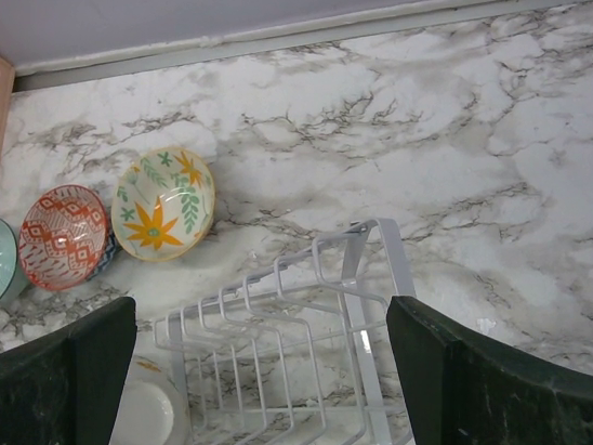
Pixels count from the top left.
### Q: how far are the fingertips from the red bowl at pixel column 64, row 232, in millimeters? Roughly is fine. Digits only.
440

### I want to know the distance between the gripper fingertips and the rack at pixel column 282, row 362. Measure in millimeters. Roughly is fine. Digits only.
286

### What is the distance that the fingertips are from the flower bowl at pixel column 162, row 210, in millimeters? Roughly is fine. Digits only.
365

